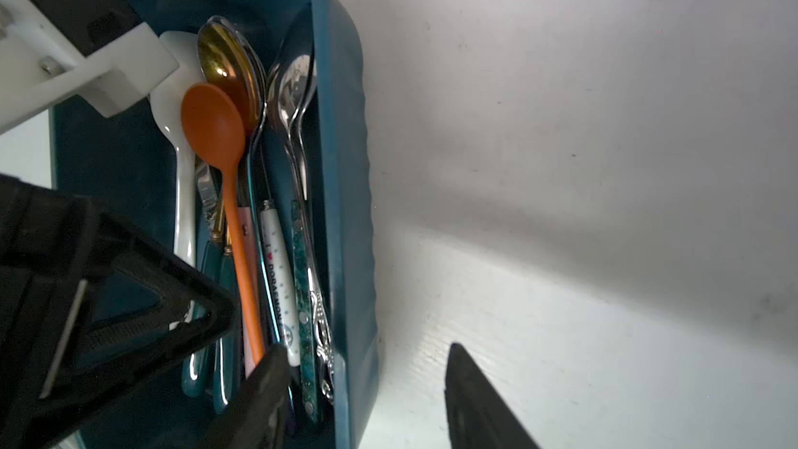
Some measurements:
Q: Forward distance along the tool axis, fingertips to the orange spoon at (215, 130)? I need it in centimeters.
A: 11.1 cm or so.
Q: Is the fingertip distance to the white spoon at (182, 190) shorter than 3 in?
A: no
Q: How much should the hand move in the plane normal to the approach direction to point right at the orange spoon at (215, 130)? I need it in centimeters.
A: You'd move 8.0 cm to the left and 2.9 cm up.
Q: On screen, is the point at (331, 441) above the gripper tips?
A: No.
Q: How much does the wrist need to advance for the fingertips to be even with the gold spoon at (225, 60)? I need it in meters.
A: Approximately 0.119 m.
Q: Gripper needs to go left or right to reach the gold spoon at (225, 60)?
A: I'd say left.
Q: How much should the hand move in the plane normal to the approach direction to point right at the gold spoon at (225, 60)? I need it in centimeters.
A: In the gripper's own frame, pointing the fingers straight at the gold spoon at (225, 60) calls for a shift of 7.2 cm to the left and 6.3 cm up.
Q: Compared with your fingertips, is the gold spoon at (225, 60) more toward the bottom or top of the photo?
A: The gold spoon at (225, 60) is closer to the top edge than the fingertips.
